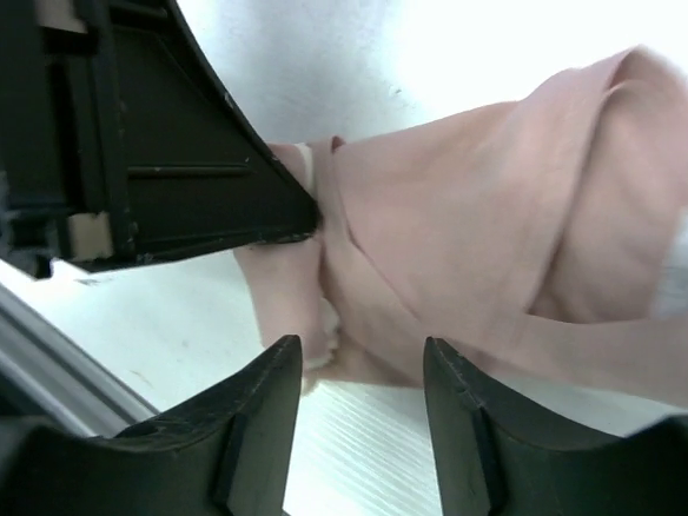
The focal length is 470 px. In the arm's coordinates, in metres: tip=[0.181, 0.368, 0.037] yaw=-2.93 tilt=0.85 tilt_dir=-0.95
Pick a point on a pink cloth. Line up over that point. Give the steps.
Pink cloth: at (508, 230)
Going straight down, the gripper lands at: (380, 326)
Error right in the picture ≈ 0.044 m
Error up in the picture ≈ 0.035 m
Picture right, in the arm's axes = (cos(yaw), sin(yaw)) = (cos(-2.93), sin(-2.93)) = (-0.978, -0.210)
Picture up, in the arm's axes = (-sin(yaw), cos(yaw)) = (0.210, -0.978)
Move = error right × picture right + error up × picture up = 0.044 × (-0.978, -0.210) + 0.035 × (0.210, -0.978) = (-0.036, -0.043) m
Target = tip + move = (0.181, 0.368) + (-0.036, -0.043) = (0.145, 0.325) m
Length of the move = √((-0.036)² + (-0.043)²) = 0.056 m
Lined up to begin with (within 0.02 m)? 0.056 ≥ 0.02, so no
